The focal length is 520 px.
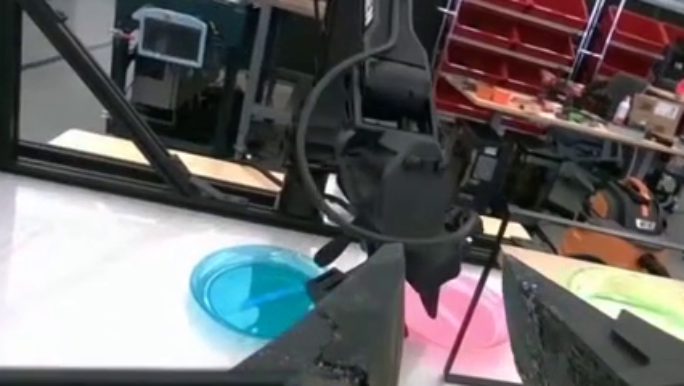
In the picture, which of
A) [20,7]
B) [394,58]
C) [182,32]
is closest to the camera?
[394,58]

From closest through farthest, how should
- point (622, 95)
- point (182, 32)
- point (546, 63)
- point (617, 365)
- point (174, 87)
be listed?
point (617, 365)
point (182, 32)
point (174, 87)
point (622, 95)
point (546, 63)

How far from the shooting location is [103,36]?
11.386 feet

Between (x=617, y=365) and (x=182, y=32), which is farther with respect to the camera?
(x=182, y=32)

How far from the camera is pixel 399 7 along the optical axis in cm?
45.4

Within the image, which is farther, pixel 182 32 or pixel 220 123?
pixel 220 123

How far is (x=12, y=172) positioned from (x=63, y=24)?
18.9 centimetres

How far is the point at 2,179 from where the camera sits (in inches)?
24.43

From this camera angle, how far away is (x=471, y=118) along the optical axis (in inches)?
127.90

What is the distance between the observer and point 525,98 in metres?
3.099

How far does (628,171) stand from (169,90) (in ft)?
9.307

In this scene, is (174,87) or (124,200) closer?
(124,200)

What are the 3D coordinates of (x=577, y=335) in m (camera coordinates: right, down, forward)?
(0.031, 0.019, 0.067)

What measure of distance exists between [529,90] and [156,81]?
2313 millimetres

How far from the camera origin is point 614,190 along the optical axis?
2282mm

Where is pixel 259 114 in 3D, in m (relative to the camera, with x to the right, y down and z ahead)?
(-0.432, -0.416, 2.814)

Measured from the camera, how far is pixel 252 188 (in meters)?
0.713

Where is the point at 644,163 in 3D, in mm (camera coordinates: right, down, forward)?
(1984, -193, 3219)

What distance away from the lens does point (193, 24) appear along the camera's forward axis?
2.377 m

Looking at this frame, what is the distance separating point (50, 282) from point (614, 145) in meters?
3.491

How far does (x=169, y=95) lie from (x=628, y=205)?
7.366ft

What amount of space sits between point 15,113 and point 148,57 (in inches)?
77.97

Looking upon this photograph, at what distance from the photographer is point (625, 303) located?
37.3 cm
